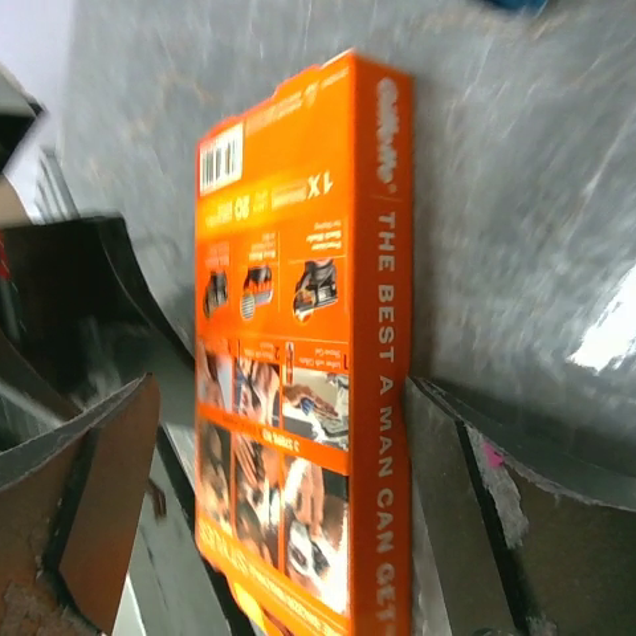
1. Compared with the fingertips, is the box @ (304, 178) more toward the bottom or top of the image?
top
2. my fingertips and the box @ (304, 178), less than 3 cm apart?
no
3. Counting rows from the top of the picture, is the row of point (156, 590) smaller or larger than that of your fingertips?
larger
